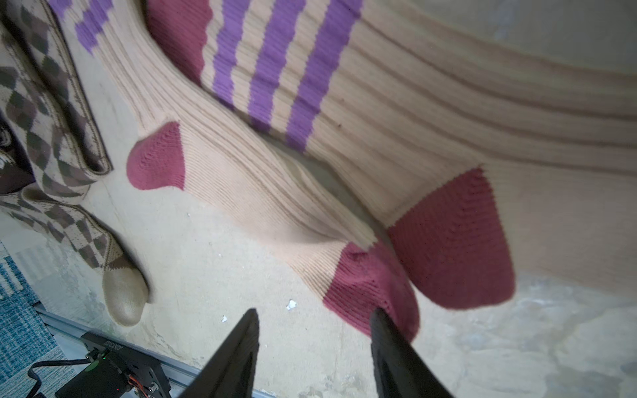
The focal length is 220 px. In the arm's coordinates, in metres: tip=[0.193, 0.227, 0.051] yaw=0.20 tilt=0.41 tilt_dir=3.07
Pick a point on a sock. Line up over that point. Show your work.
Sock: at (416, 105)
Where the gripper would land: (341, 270)
Error right in the image ≈ 0.027 m
Error up in the image ≈ 0.082 m
Image right, in the arm's axes = (cos(yaw), sin(yaw)) = (cos(0.20), sin(0.20)) = (0.980, 0.199)
Image up, in the arm's axes = (-sin(yaw), cos(yaw)) = (-0.199, 0.980)
Move = error right * image right + error up * image up = 0.027 * (0.980, 0.199) + 0.082 * (-0.199, 0.980) = (0.010, 0.086) m
New position = tip + move = (0.193, 0.227) + (0.010, 0.086) = (0.203, 0.313) m
Length of the move = sqrt(0.010^2 + 0.086^2) = 0.087 m
Lined up before the move (within 0.02 m)? 0.087 >= 0.02, so no
